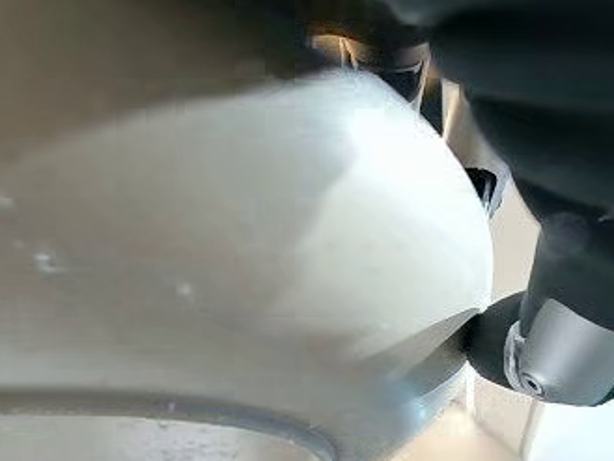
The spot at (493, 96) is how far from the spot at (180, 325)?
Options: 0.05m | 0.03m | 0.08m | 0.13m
0.05m
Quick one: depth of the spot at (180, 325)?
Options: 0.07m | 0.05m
0.07m
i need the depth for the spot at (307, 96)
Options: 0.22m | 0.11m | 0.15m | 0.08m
0.08m
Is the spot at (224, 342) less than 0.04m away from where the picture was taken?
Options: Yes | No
No
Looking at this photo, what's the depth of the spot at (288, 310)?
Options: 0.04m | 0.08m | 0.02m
0.08m
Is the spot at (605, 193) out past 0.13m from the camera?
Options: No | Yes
No
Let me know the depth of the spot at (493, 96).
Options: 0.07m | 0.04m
0.07m
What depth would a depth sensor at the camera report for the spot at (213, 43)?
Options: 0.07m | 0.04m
0.07m
